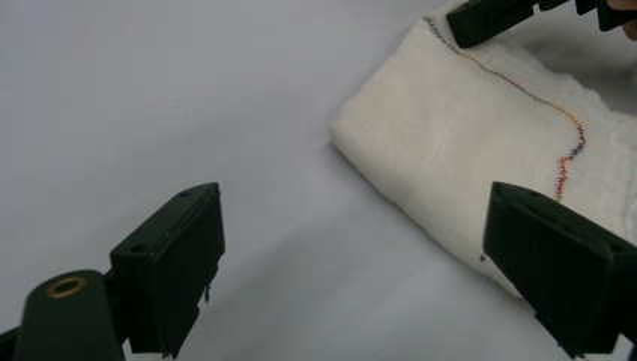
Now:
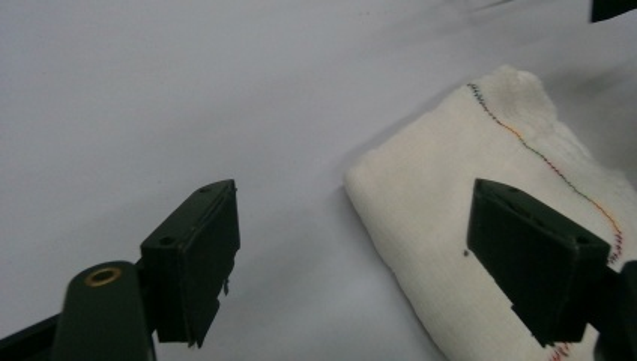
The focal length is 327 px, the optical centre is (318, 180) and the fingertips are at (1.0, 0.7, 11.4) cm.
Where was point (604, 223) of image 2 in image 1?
[567, 121]
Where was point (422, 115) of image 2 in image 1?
[387, 59]
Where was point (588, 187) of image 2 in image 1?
[546, 94]
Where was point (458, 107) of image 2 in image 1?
[418, 45]
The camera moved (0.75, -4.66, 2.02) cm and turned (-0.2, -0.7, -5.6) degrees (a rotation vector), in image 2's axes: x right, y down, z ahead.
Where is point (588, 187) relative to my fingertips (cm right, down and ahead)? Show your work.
Same point in image 1: (546, 94)
Lens distortion: small
Without the rotation = (546, 94) rotated by (0.2, 0.7, 5.6) degrees = (560, 115)
Parallax in y = 115 - 187 = -72 px
Pixels from centre = 115 - 180 = -65 px
Depth = (focal length * move down - pixels from centre * move ahead) / parallax = (327 * (-4.66) - (-65) * 2.02) / (-72) = (-1523.82 - (-131.3)) / (-72) = -1392.52 / (-72) = 19.3 cm
Right of the camera ≈ 16.1 cm
Down from the camera ≈ 0.4 cm
From the fingertips = (right, down, depth) - fingertips = (16.1, 0.4, 19.3) - (1.0, 0.7, 11.4) = (15.1, -0.3, 7.9) cm
Between the fingers? no
